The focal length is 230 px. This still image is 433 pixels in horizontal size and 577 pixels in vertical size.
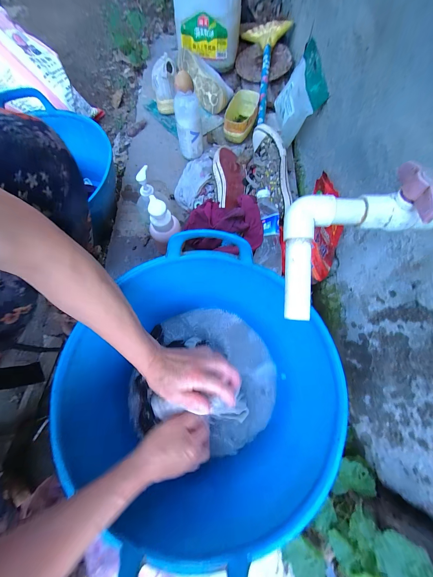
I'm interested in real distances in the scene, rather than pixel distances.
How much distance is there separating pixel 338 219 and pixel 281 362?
0.985 feet

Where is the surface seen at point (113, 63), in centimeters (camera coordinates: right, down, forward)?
(-43.9, -95.8, 98.6)

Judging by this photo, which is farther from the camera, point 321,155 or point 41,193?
point 321,155

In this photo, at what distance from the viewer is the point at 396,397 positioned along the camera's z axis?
0.323 metres

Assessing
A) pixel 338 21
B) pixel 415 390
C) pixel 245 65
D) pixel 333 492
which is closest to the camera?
pixel 415 390

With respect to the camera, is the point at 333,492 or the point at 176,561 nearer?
the point at 176,561

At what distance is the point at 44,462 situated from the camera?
0.504 m

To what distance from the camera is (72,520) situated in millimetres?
222

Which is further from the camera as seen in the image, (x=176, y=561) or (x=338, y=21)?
(x=338, y=21)

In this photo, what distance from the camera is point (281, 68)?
755 mm

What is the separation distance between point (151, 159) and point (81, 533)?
2.530 ft

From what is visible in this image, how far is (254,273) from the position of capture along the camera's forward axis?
1.297 feet

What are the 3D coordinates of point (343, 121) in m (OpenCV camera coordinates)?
(0.253, -0.332, 0.461)

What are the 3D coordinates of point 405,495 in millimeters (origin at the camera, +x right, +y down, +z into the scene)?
(249, 273, 306)

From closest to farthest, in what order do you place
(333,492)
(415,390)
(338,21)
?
1. (415,390)
2. (333,492)
3. (338,21)

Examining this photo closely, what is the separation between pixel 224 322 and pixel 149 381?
224 millimetres

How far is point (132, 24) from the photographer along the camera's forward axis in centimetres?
105.4

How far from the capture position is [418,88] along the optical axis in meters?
0.305

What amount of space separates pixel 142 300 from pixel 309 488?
37.6 cm

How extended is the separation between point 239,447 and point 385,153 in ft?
1.797

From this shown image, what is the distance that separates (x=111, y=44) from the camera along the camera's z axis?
0.943 m

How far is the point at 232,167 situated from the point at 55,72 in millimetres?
642

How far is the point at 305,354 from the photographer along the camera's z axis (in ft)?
1.301
